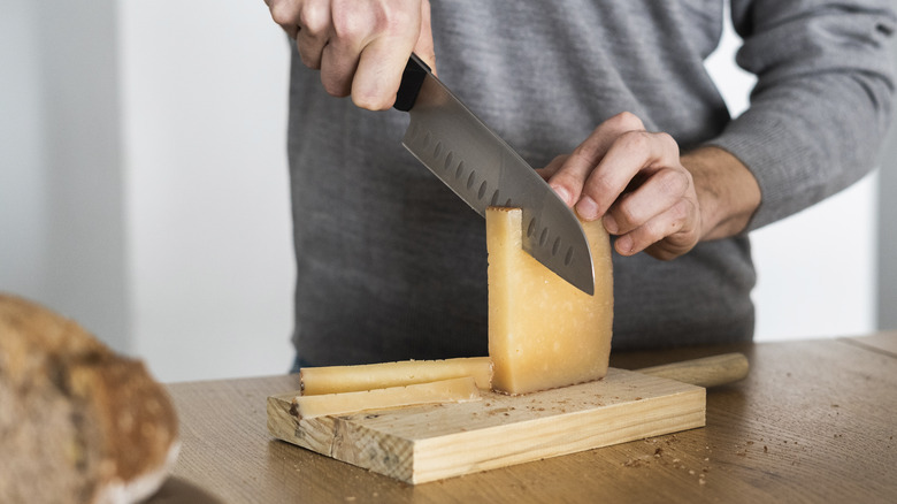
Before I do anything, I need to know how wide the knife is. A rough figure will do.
5 centimetres
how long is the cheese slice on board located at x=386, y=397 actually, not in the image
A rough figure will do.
12 centimetres
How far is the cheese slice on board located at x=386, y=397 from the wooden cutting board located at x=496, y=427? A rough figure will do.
8 centimetres
